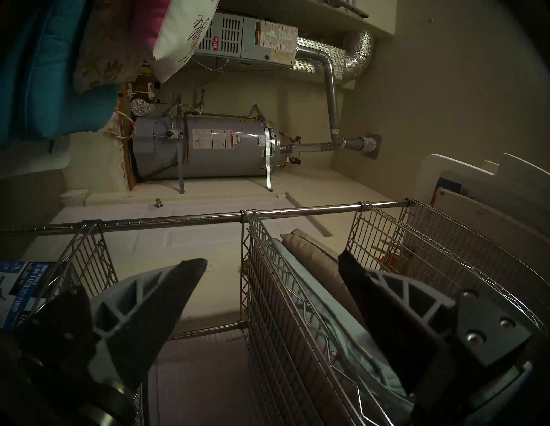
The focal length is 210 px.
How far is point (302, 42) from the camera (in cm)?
180.3
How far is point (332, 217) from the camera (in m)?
1.691
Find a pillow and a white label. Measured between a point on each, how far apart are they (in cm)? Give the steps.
Pillow: pixel (314, 255), depth ≈ 46.8 cm
White label: pixel (218, 139), depth ≈ 196.2 cm
Gap in the image plane ≈ 97.4 cm
Depth gap = 196.2 − 46.8 = 149.4 cm
Straight-line distance = √(gap in the image plane² + depth gap²) = √(97.4² + 149.4²) = 178.3 cm
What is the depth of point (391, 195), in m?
2.200
